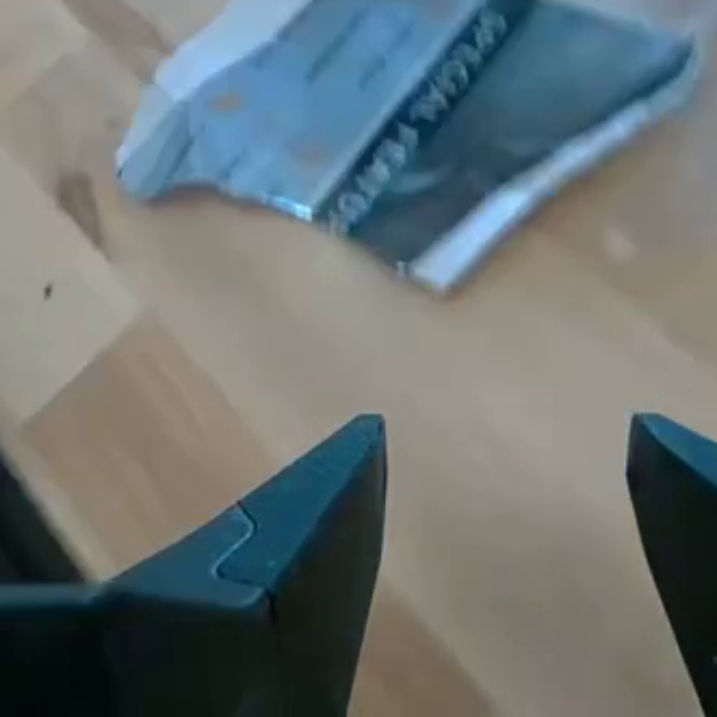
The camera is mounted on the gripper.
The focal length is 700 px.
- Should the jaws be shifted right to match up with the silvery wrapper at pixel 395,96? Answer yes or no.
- no
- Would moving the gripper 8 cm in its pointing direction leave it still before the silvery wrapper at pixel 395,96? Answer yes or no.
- yes
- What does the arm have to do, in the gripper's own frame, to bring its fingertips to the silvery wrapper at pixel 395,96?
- left by 2.7 cm, up by 4.7 cm, forward by 11.4 cm
